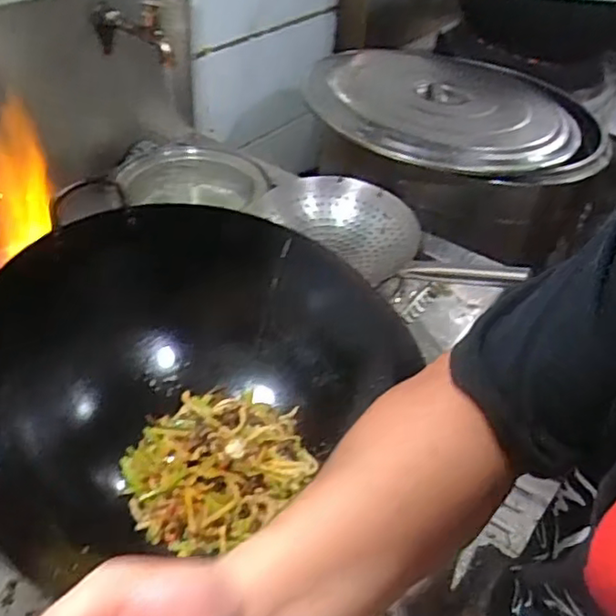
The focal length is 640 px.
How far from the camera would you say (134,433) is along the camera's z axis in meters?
0.779

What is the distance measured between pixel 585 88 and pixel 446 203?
40.05 inches

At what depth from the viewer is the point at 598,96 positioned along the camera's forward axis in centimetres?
200.8

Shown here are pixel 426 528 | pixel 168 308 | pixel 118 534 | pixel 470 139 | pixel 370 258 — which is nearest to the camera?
pixel 426 528

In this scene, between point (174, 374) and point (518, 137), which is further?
point (518, 137)

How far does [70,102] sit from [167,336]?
1079mm

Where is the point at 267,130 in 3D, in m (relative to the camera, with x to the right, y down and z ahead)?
(-0.124, -0.541, 1.949)

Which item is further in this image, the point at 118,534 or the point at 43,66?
the point at 43,66

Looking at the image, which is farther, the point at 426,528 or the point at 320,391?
the point at 320,391

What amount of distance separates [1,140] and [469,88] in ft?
3.773

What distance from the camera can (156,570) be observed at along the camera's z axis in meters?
0.257

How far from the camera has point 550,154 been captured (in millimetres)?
1346

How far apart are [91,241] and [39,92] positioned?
3.212 ft

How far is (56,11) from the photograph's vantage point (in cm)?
121.6

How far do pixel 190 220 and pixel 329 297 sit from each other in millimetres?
201

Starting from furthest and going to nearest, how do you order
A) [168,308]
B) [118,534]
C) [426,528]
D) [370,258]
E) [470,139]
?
[470,139] → [370,258] → [168,308] → [118,534] → [426,528]

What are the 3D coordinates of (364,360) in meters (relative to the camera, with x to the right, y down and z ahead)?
(0.072, 0.067, 0.822)

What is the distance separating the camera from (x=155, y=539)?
0.670 m

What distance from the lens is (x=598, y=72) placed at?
201.6 centimetres

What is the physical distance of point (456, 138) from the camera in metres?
1.307

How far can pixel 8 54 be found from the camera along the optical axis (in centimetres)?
134.4

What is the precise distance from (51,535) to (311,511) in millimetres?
369

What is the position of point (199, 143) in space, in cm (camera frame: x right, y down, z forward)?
(-24.8, -37.5, 145.6)
